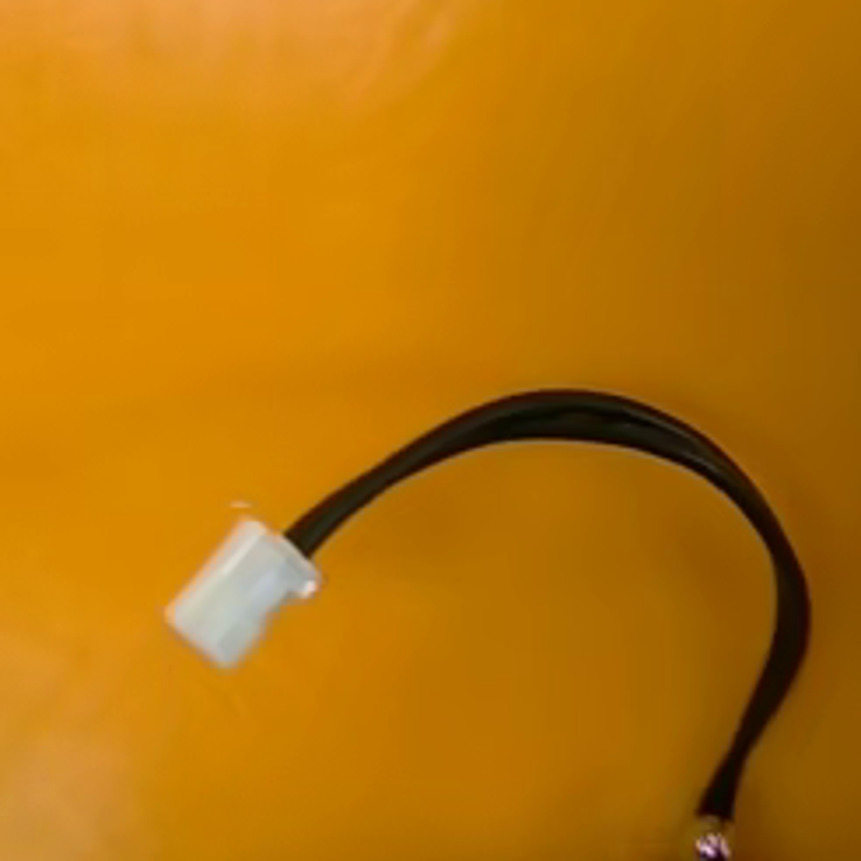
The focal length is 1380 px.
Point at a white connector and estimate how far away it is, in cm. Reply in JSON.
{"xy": [236, 596], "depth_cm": 10.6}
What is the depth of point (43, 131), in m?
0.097
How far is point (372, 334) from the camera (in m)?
0.104
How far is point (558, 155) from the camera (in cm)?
10.0
